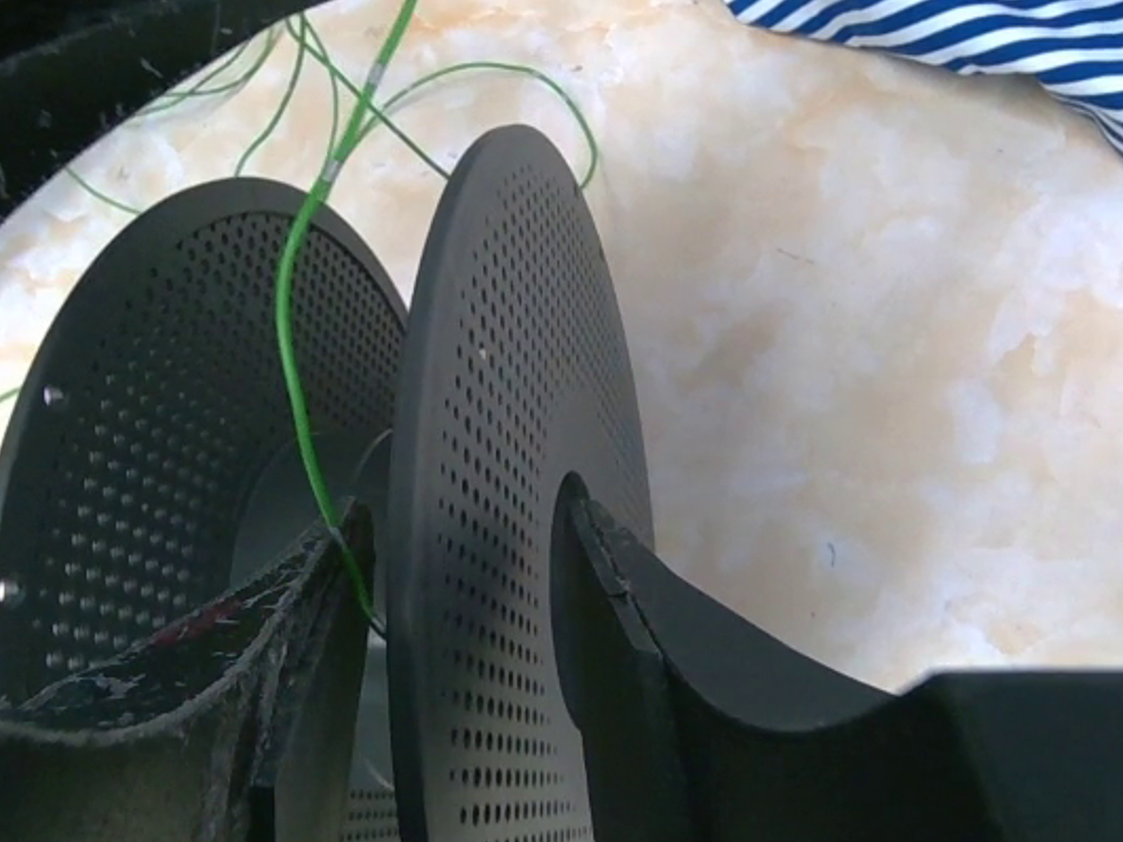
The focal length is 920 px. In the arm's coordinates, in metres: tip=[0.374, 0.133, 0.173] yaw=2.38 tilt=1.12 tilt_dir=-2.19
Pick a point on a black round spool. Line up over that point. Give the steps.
Black round spool: pixel (518, 410)
Going straight down, the gripper lands at: (472, 516)
Gap right in the picture ≈ 0.009 m
Gap up in the picture ≈ 0.017 m
Picture right, in the arm's axes = (cos(yaw), sin(yaw)) = (cos(2.38), sin(2.38)) = (-0.724, 0.690)
Picture up, in the arm's axes = (-sin(yaw), cos(yaw)) = (-0.690, -0.724)
Move = gap right * picture right + gap up * picture up = 0.009 * (-0.724, 0.690) + 0.017 * (-0.690, -0.724) = (-0.018, -0.006) m
Target = tip + move = (0.374, 0.133) + (-0.018, -0.006) = (0.356, 0.127) m
Distance to move = sqrt((-0.018)^2 + (-0.006)^2) = 0.019 m
Lined up before the move (within 0.02 m)? 0.019 < 0.02, so yes
